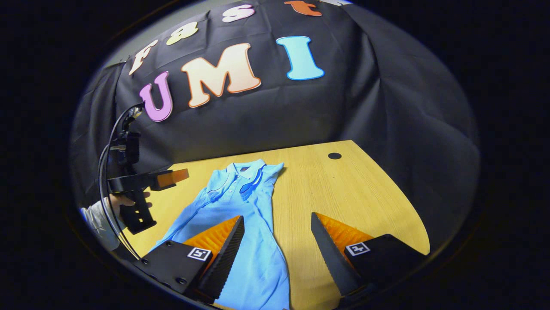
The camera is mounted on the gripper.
Ranking point (x=240, y=174) and point (x=262, y=127) by distance from the camera, which comes out farther?
A: point (x=240, y=174)
B: point (x=262, y=127)
B: point (x=262, y=127)
How far does point (x=319, y=165) sit from point (x=241, y=94)?
A: 27.9cm
B: 46.2cm
B: 46.2cm
distance camera point (x=319, y=165)
A: 46.4cm
B: 27.9cm
C: 16.8cm
A: 46.4cm
Check which of point (x=328, y=97) and point (x=383, y=172) is farther from the camera.
A: point (x=328, y=97)
B: point (x=383, y=172)
A: point (x=328, y=97)
Need depth of point (x=241, y=94) from the camera.
A: 25.1cm
B: 52.7cm
C: 12.0cm
B: 52.7cm
Could you estimate how far point (x=234, y=117) is from the camera?
A: 57.9cm
B: 93.1cm
A: 57.9cm
In the actual world, point (x=262, y=127) is how far from point (x=383, y=172)?
A: 414.3cm
B: 52.8cm
C: 208.4cm
D: 104.9cm
B: 52.8cm
